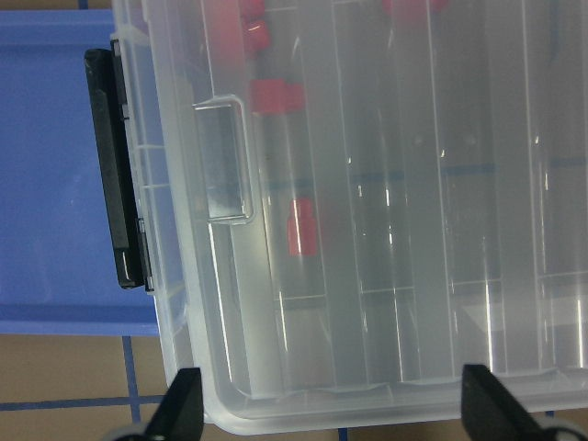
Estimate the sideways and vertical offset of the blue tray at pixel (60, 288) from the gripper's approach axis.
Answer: 28.3cm left, then 5.4cm down
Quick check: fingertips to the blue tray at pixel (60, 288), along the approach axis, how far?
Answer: 31.6cm
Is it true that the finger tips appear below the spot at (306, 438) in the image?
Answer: no
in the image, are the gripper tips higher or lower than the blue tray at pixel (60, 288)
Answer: lower
